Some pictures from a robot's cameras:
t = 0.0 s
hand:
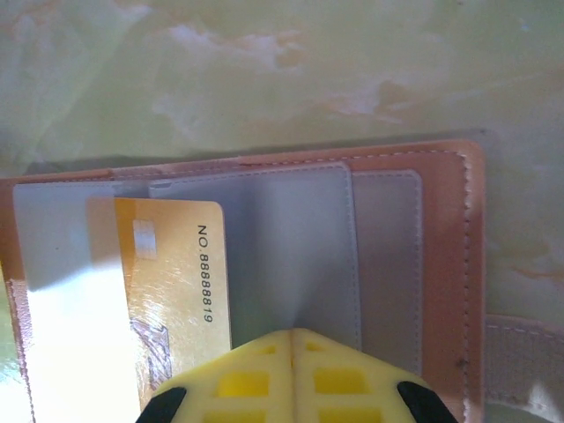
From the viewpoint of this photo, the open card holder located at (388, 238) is 8.6 centimeters away.
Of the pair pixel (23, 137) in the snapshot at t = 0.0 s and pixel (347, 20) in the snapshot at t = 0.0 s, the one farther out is pixel (23, 137) in the snapshot at t = 0.0 s.
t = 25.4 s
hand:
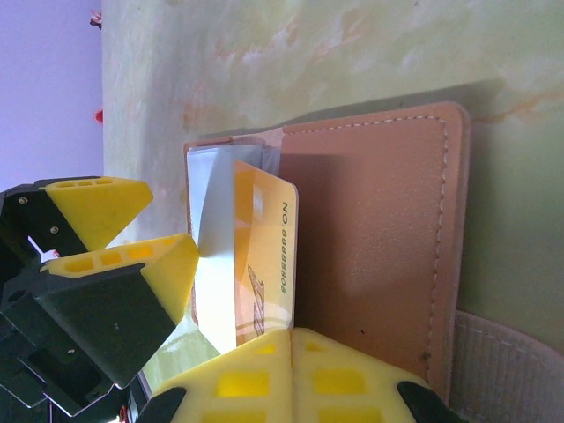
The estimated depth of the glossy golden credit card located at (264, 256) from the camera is 10.3 centimeters.
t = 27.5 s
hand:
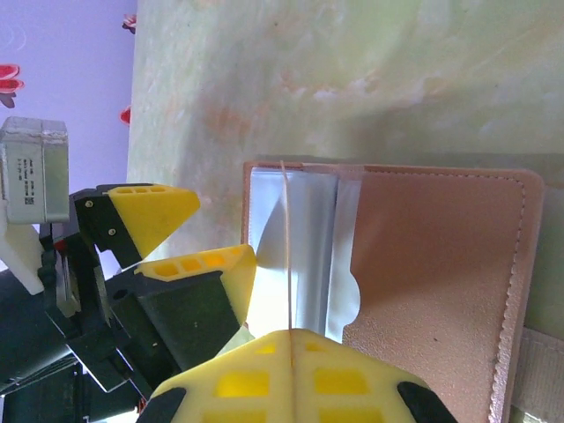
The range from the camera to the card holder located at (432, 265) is 11.0 centimeters.
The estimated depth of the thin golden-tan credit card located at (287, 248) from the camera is 16.4 centimeters.
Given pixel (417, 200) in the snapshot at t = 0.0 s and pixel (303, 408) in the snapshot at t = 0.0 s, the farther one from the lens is pixel (417, 200) in the snapshot at t = 0.0 s.
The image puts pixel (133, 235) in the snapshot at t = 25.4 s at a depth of 37.3 centimeters.
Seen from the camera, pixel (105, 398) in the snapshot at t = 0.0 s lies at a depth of 12.8 centimeters.
